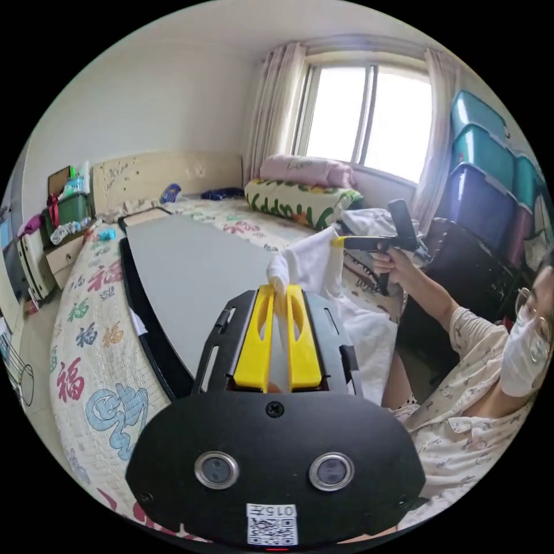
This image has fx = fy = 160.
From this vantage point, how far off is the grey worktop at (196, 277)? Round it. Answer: Looks like 72 cm.
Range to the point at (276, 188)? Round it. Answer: Somewhere near 184 cm.
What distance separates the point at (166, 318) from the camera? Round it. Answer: Looks like 50 cm.
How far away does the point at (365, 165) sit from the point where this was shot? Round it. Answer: Roughly 191 cm.
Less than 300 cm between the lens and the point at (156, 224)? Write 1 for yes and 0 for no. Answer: 1
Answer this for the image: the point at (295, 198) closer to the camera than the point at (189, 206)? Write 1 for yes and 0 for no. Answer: 1
